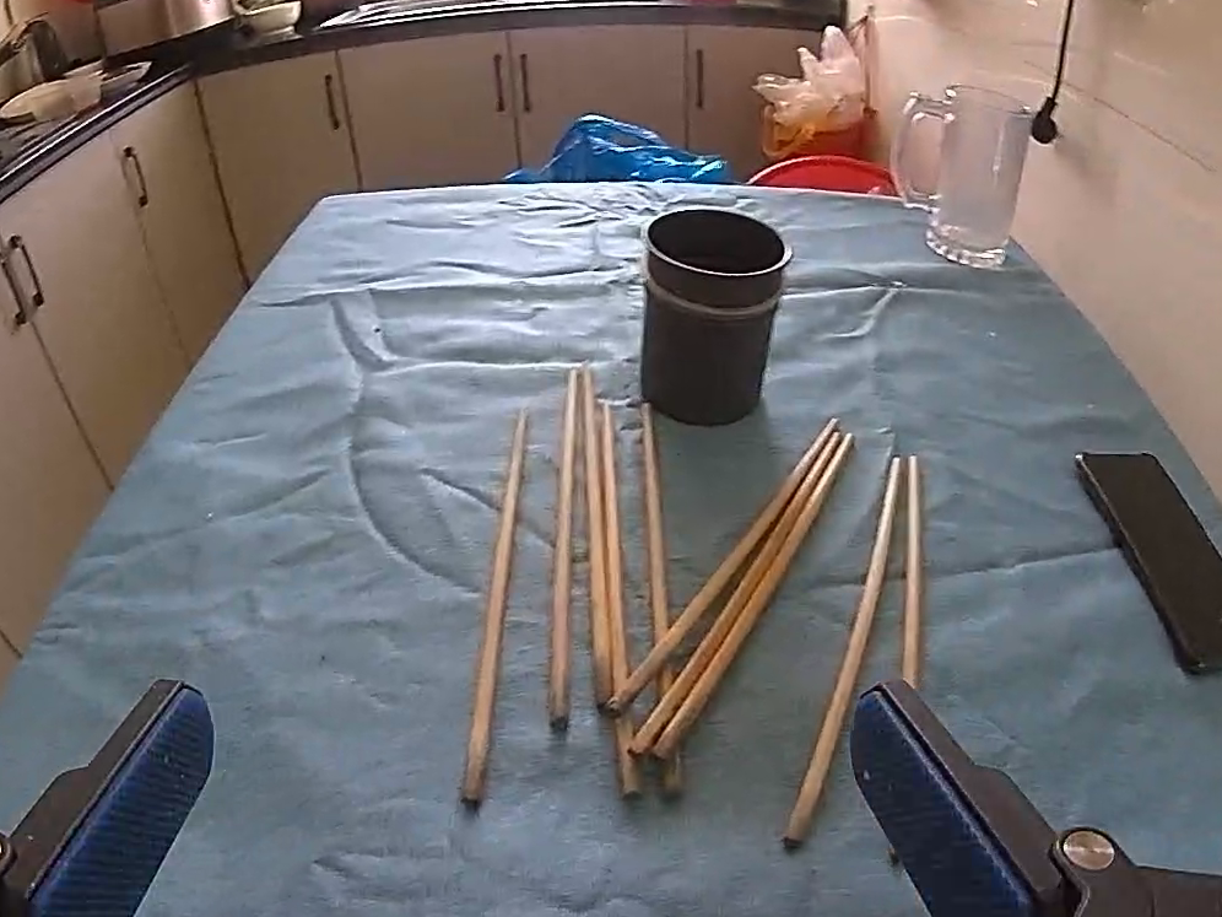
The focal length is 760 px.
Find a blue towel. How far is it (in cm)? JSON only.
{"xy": [291, 550], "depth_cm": 36.7}
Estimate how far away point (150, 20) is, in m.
1.295
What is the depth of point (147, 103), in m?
1.264
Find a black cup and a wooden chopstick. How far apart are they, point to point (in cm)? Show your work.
Black cup: pixel (726, 301), depth ~ 36.7 cm
Wooden chopstick: pixel (891, 500), depth ~ 36.6 cm
Difference in the image plane ~ 13.6 cm
Depth difference = 36.7 - 36.6 = 0.1 cm
Straight-line distance = sqrt(difference in the image plane**2 + depth difference**2) = sqrt(13.6**2 + 0.1**2) = 13.6 cm
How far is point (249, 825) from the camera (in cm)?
25.5
